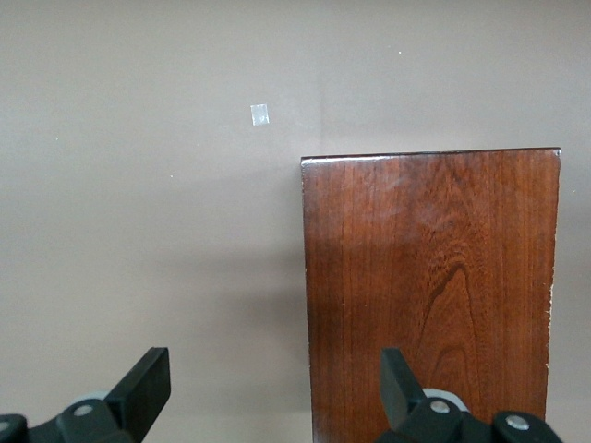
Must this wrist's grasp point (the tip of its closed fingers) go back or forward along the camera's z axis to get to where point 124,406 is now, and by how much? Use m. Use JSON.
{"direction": "back", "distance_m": 0.050}

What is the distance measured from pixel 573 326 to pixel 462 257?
40.1cm

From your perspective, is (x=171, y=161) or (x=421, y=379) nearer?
(x=421, y=379)

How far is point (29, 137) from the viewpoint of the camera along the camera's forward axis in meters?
0.544

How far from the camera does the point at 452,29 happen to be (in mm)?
530

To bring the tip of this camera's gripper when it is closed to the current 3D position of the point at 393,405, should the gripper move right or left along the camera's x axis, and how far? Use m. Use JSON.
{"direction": "right", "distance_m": 0.045}

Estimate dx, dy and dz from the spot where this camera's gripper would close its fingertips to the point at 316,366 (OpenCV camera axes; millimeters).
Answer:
(29, 87, 212)

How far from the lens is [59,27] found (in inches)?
20.60

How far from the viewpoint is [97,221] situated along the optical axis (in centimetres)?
56.2

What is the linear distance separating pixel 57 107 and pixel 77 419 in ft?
1.903

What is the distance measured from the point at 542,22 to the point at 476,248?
41.2 centimetres

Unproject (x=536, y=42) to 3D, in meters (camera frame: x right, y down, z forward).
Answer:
(0.358, -0.275, 0.534)

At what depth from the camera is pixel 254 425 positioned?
2.003 feet

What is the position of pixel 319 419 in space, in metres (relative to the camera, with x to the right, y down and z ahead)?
(0.023, 0.210, 0.385)

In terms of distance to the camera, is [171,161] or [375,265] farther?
[171,161]

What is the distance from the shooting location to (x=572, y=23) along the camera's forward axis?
1.743 ft

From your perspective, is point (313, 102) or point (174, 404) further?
point (174, 404)

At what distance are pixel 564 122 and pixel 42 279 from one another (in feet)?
2.833

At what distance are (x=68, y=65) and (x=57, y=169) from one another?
0.157 metres

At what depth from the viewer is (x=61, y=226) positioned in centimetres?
56.2

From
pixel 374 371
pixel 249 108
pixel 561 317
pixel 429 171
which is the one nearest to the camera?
pixel 429 171

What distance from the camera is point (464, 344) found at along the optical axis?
1.228 ft

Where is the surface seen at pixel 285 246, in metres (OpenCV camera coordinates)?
(-0.020, 0.034, 0.570)

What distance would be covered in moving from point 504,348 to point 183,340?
0.464 meters

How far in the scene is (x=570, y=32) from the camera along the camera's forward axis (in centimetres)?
53.3

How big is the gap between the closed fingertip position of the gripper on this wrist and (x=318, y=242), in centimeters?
20.1

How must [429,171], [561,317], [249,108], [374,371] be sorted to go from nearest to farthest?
[429,171], [374,371], [249,108], [561,317]
